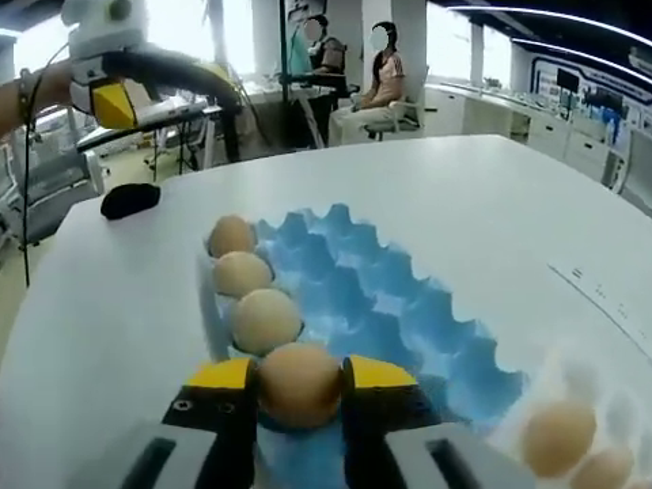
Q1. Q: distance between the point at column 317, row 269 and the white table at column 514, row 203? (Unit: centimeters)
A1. 35.0 centimeters

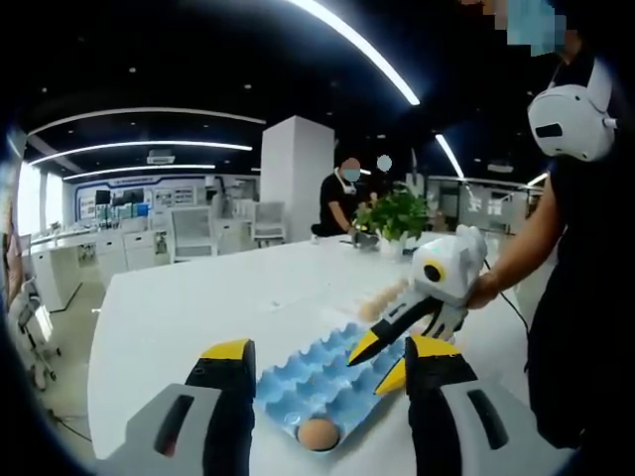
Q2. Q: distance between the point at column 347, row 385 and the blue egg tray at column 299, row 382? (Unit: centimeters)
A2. 6.1 centimeters

